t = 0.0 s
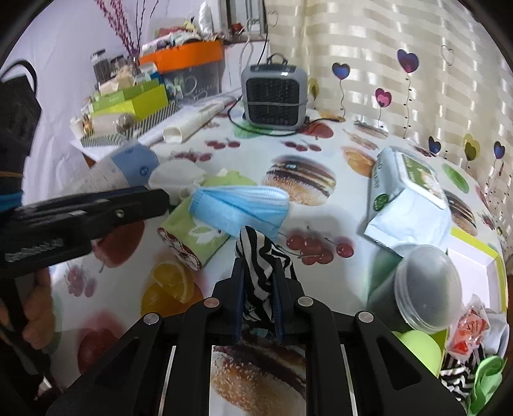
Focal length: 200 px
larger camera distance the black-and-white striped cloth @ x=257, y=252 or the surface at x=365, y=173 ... the surface at x=365, y=173
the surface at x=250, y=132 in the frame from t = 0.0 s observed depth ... 0.357 metres
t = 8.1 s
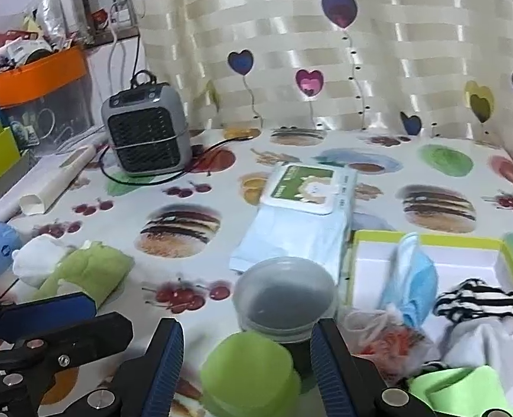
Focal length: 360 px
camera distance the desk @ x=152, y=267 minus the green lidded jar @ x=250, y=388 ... 0.182 metres
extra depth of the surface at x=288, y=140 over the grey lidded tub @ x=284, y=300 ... 0.364 metres
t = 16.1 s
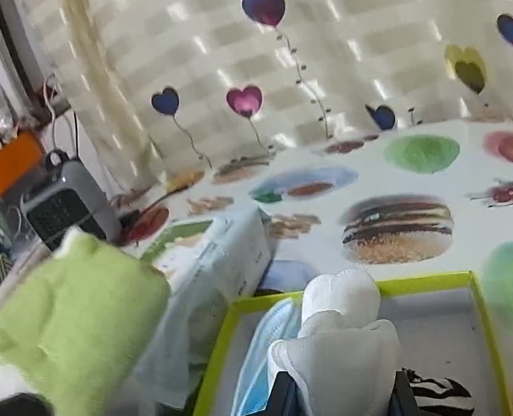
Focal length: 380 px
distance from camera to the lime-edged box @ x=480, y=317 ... 0.160 metres
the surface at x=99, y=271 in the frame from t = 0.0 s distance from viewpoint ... 0.171 metres
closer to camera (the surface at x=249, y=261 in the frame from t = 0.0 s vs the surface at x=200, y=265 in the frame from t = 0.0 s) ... the surface at x=249, y=261 in the frame from t = 0.0 s
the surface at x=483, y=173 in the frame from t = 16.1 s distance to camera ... 0.312 metres
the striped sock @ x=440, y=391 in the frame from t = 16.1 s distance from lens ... 0.121 metres
